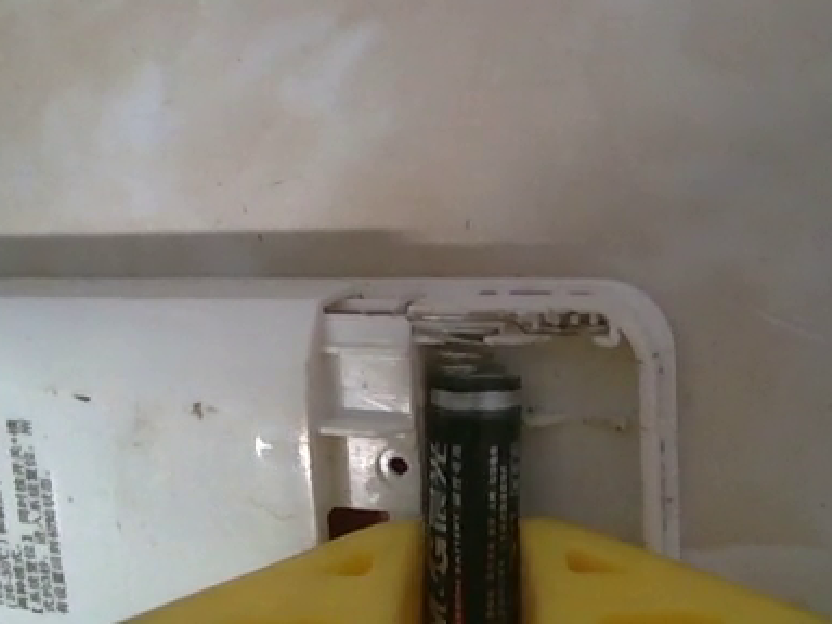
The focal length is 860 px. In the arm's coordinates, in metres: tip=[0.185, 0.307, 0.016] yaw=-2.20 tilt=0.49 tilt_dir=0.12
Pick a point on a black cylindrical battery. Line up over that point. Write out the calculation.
Black cylindrical battery: pixel (473, 414)
Going straight down, the gripper lands at: (472, 560)
Error right in the picture ≈ 0.002 m
Error up in the picture ≈ 0.019 m
Picture right, in the arm's axes = (cos(yaw), sin(yaw)) = (cos(-2.20), sin(-2.20)) = (-0.589, -0.808)
Picture up, in the arm's axes = (-sin(yaw), cos(yaw)) = (0.808, -0.589)
Move = error right × picture right + error up × picture up = 0.002 × (-0.589, -0.808) + 0.019 × (0.808, -0.589) = (0.014, -0.013) m
Target = tip + move = (0.185, 0.307) + (0.014, -0.013) = (0.199, 0.294) m
Length of the move = √(0.014² + (-0.013)²) = 0.019 m
Lined up to begin with (within 0.02 m)? 0.019 < 0.02, so yes
